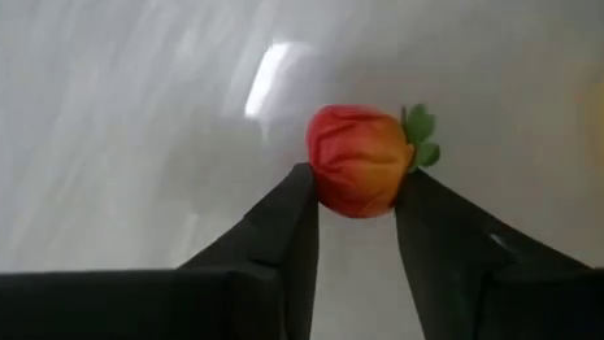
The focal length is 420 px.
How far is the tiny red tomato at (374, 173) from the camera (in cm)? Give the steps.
Real size ≈ 2.7 cm
Edge pixels: (373, 110), (375, 216)
Apparent size = sqrt((375 - 373)^2 + (216 - 110)^2) = 106 px
Distance = focal length * real size / apparent size = 420 * 2.7 / 106 = 10.7 cm
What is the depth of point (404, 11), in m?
0.15
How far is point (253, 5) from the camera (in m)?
0.15
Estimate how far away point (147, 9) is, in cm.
15.5
